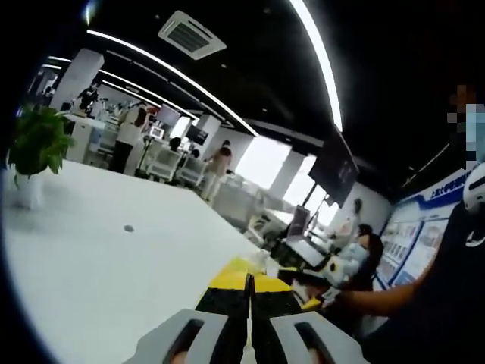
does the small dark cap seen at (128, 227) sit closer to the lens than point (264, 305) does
No.
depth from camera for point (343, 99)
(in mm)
1815mm.
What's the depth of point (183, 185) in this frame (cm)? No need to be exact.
316cm.
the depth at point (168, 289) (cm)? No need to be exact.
34cm.
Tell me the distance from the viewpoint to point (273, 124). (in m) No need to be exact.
4.11m.
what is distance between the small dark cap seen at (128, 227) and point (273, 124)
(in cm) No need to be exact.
438cm.
